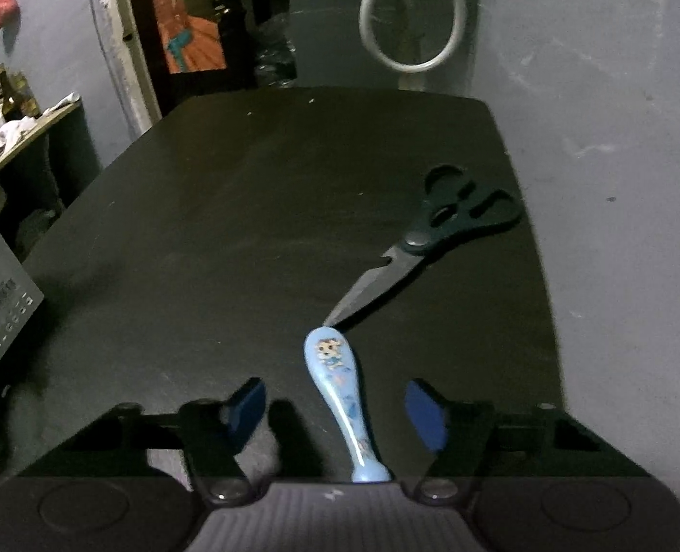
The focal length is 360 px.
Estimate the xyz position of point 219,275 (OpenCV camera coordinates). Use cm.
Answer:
(-8.4, -0.1, 23.9)

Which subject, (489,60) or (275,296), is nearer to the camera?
(275,296)

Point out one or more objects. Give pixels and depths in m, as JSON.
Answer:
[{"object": "scissors", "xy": [426, 238], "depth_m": 0.236}, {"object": "black counter", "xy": [234, 204], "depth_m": 0.297}]

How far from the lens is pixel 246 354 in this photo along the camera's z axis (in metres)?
0.195

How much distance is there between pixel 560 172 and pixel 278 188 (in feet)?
0.752

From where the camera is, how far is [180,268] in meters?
0.247

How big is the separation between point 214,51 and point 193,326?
1722 mm

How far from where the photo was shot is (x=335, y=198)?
0.957 feet

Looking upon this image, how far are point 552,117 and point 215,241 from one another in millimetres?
277

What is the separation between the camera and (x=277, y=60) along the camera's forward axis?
1514 mm

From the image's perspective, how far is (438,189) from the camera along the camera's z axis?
28.1cm

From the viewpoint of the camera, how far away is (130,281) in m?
0.240

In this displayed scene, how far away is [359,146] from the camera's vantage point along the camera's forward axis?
1.164ft

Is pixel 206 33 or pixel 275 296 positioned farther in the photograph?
pixel 206 33

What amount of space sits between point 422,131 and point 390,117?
0.180ft

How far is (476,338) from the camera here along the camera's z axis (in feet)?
0.639

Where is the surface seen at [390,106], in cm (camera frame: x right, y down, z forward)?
(6.8, -22.5, 43.5)

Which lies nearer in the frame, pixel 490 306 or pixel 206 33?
pixel 490 306
